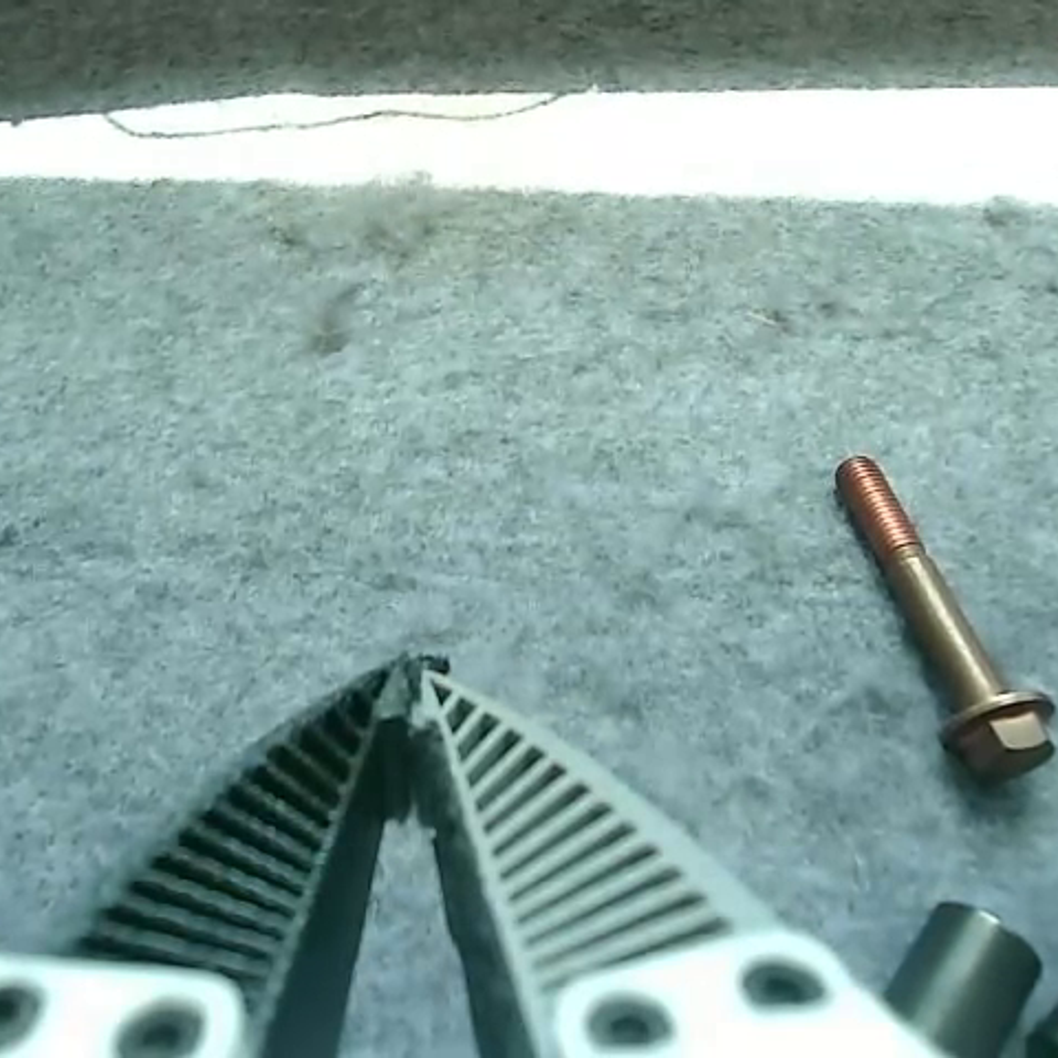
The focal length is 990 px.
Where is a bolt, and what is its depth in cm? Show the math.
Position in the image: (933, 620)
Edge pixels: (846, 516), (1031, 768)
Apparent span = sqrt((1031 - 846)^2 + (768 - 516)^2) = 313 px
Actual span ≈ 6.7 cm
Depth = focal length * actual span / apparent span = 990 * 6.7 / 313 = 21.2 cm
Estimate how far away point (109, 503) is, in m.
0.244
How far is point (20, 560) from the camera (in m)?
0.236
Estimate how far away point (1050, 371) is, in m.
0.248
